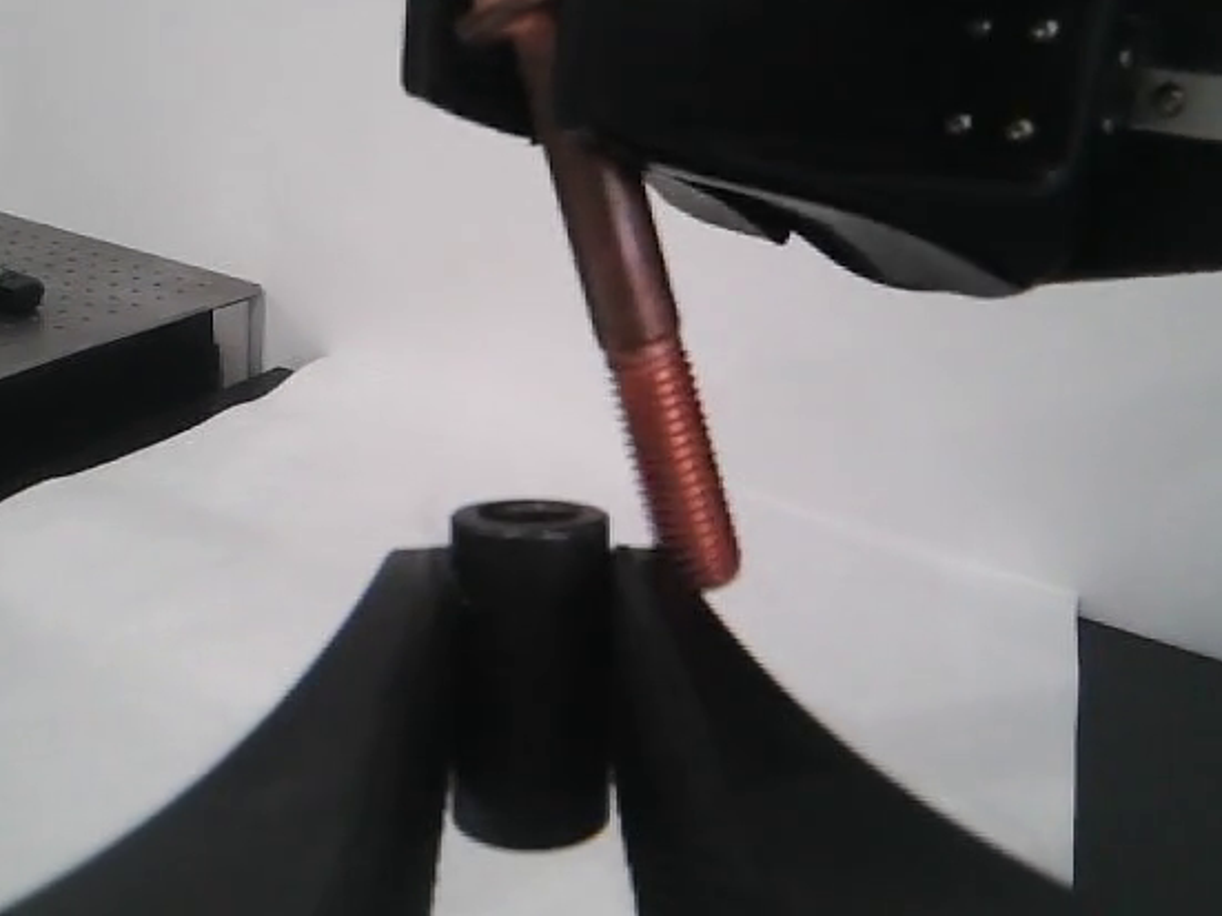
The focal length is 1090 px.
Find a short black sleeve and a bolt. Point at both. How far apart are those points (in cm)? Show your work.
Short black sleeve: pixel (531, 679), depth: about 10.8 cm
Bolt: pixel (630, 327), depth: about 12.5 cm
Gap across the image: about 3.7 cm
Depth gap = 12.5 - 10.8 = 1.7 cm
Total distance = sqrt(gap across the image^2 + depth gap^2) = sqrt(3.7^2 + 1.7^2) = 4.1 cm
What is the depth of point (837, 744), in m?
0.079
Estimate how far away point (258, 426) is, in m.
0.778
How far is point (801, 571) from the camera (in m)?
0.671
